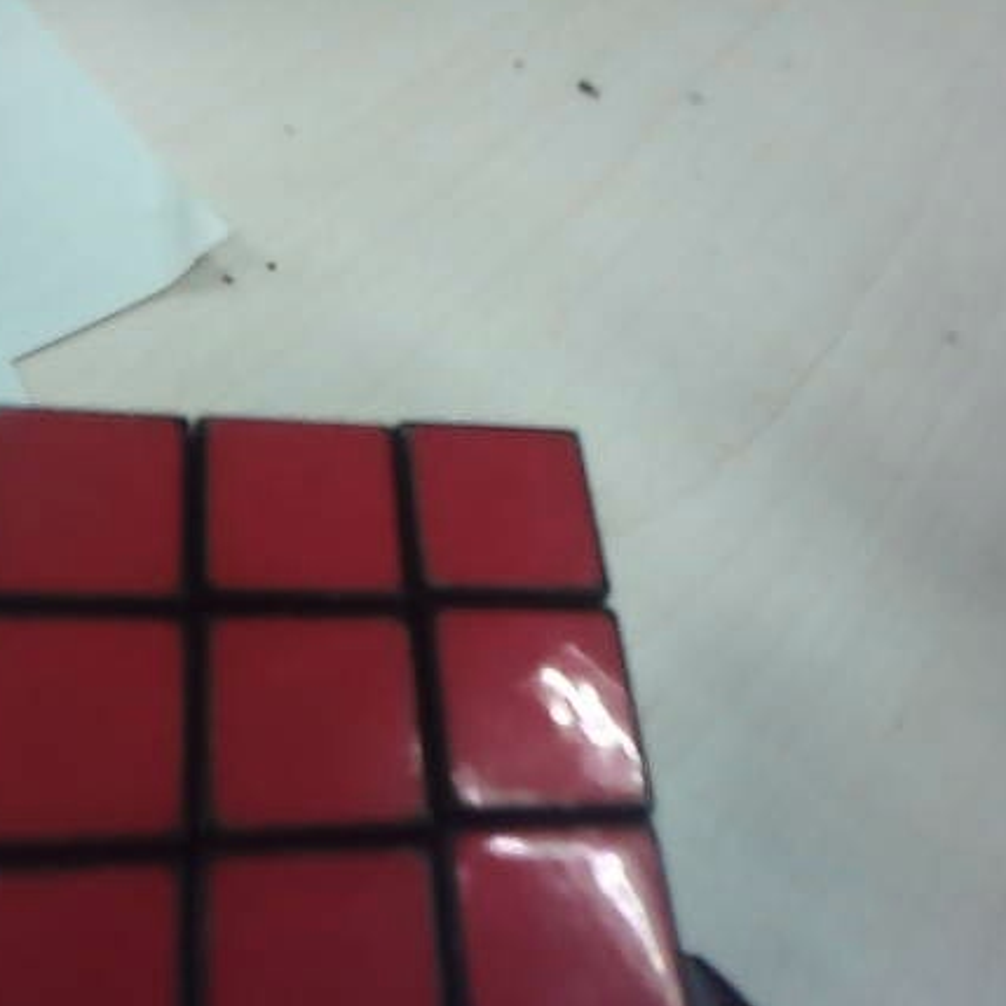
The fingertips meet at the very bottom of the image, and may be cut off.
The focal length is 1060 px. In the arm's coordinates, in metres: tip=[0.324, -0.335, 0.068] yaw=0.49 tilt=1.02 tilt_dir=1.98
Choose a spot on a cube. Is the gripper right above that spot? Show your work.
Cube: at (296, 751)
Going straight down, the gripper lands at: (256, 965)
Offset right in the picture ≈ 0.000 m
Offset up in the picture ≈ 0.013 m
Picture right, in the arm's axes = (cos(yaw), sin(yaw)) = (cos(0.49), sin(0.49)) = (0.882, 0.471)
Picture up, in the arm's axes = (-sin(yaw), cos(yaw)) = (-0.471, 0.882)
Move = offset right × picture right + offset up × picture up = 0.000 × (0.882, 0.471) + 0.013 × (-0.471, 0.882) = (-0.006, 0.011) m
Goal = tip + move = (0.324, -0.335) + (-0.006, 0.011) = (0.318, -0.324) m
Length of the move = √((-0.006)² + 0.011²) = 0.013 m
Lined up (within 0.02 m)? 0.013 < 0.02, so yes
